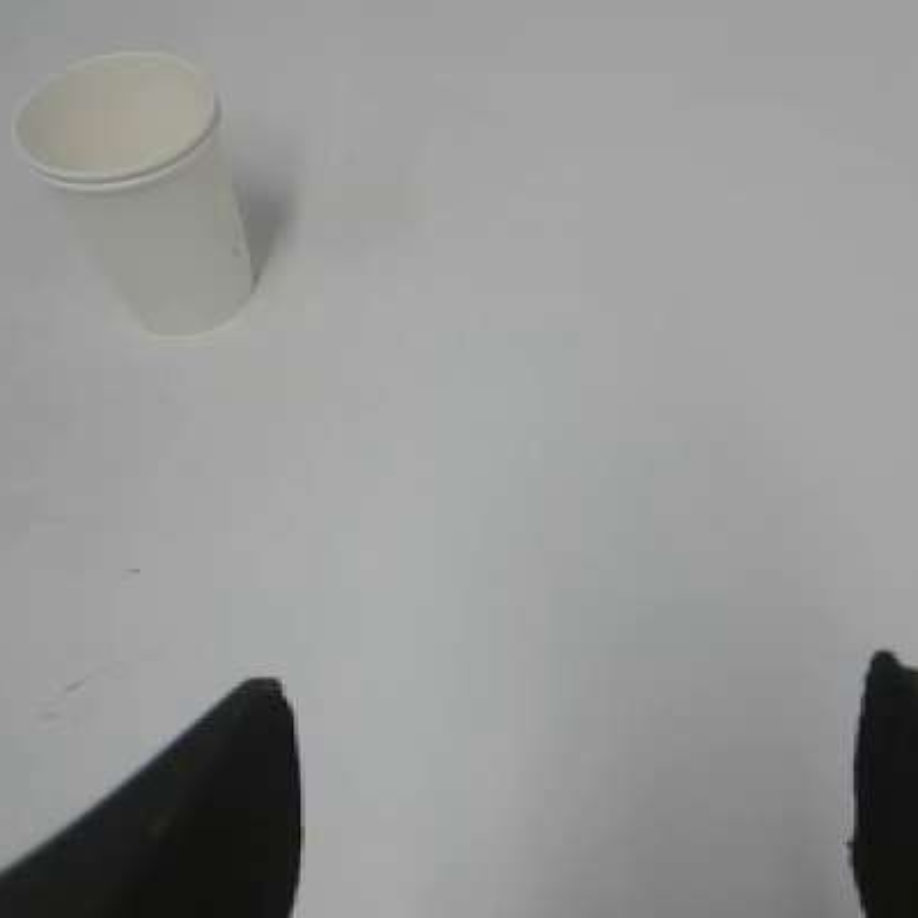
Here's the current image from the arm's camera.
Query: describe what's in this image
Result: Two nested white paper cups stand on a plain pale grey or white surface, with two black gripper fingers at the bottom edge.
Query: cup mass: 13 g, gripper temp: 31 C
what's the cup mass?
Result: 13 g
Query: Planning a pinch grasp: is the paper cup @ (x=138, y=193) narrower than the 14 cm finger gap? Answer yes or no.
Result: Yes
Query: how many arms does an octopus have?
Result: An octopus has eight arms.
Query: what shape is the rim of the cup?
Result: Round
